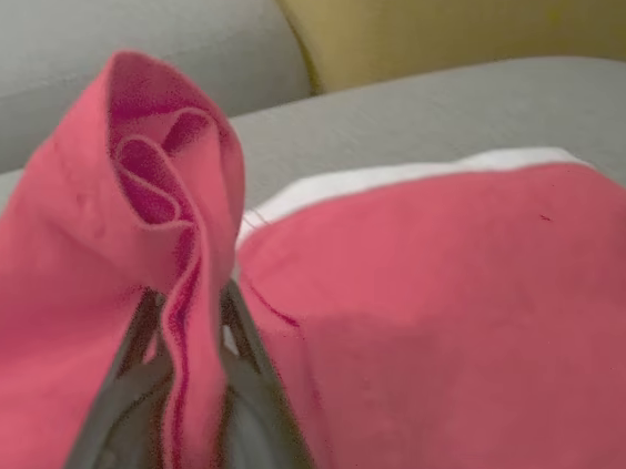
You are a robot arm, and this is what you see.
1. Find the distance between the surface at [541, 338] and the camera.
~6 inches
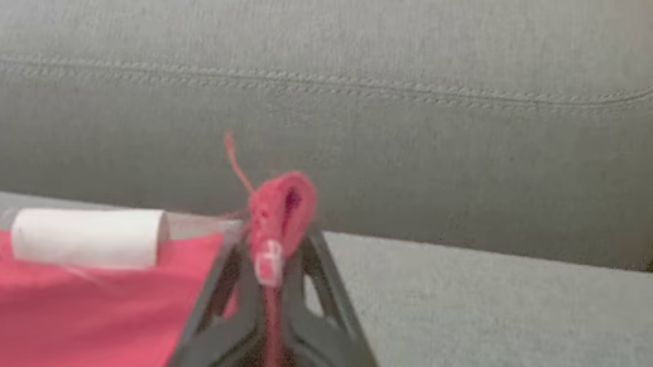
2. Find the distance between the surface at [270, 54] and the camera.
~16 inches
